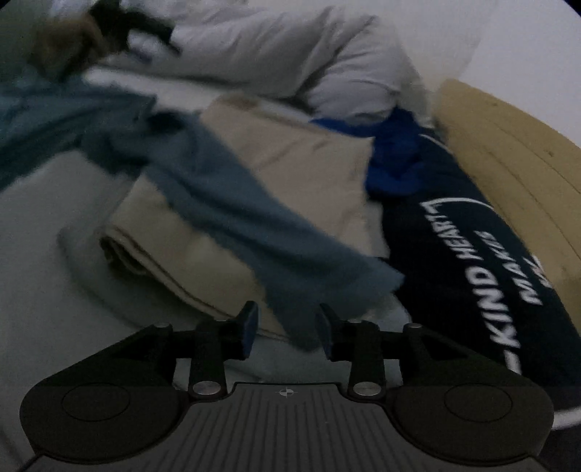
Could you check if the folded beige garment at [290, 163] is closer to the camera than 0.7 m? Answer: yes
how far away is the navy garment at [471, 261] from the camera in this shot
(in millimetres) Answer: 254
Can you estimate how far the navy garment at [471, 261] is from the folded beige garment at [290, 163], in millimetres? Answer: 227
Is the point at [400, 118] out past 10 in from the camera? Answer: yes
